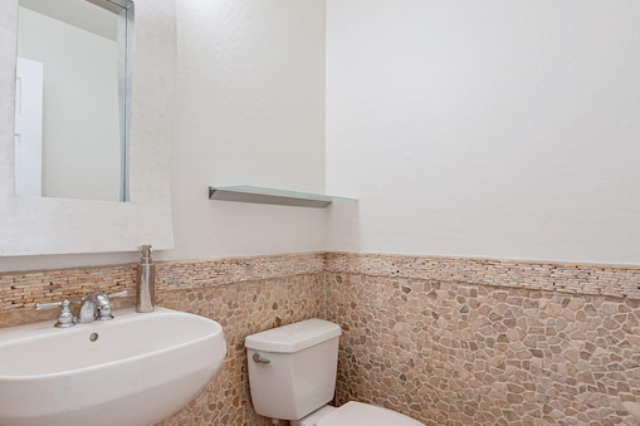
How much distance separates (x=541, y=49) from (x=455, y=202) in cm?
63

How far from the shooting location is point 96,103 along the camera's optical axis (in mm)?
1150

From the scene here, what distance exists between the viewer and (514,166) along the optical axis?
1.49 m

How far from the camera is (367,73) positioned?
6.23 ft

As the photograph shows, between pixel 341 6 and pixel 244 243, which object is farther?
pixel 341 6

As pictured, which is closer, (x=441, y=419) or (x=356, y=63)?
(x=441, y=419)

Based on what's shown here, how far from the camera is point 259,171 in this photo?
1.66 metres

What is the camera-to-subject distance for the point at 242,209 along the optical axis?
5.16 feet

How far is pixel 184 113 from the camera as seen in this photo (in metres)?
1.38

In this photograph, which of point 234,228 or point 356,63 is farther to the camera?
point 356,63

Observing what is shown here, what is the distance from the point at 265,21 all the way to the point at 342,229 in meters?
1.04

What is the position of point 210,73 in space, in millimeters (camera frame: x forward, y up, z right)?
(1475, 546, -433)

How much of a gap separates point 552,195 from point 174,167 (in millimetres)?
1366

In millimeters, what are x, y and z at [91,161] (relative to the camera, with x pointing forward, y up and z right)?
(1124, 159, -709)

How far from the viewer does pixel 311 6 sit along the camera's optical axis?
199 centimetres

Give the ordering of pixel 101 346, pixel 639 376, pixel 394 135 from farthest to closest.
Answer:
pixel 394 135 → pixel 639 376 → pixel 101 346

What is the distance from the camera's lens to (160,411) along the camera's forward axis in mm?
814

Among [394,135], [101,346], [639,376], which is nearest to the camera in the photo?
[101,346]

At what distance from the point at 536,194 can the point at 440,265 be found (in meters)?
0.44

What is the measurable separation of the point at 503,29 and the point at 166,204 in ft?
4.72

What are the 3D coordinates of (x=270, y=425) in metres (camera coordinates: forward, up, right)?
(1.64, -0.96, -0.22)

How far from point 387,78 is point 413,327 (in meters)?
1.15

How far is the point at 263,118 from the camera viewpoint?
5.55 ft
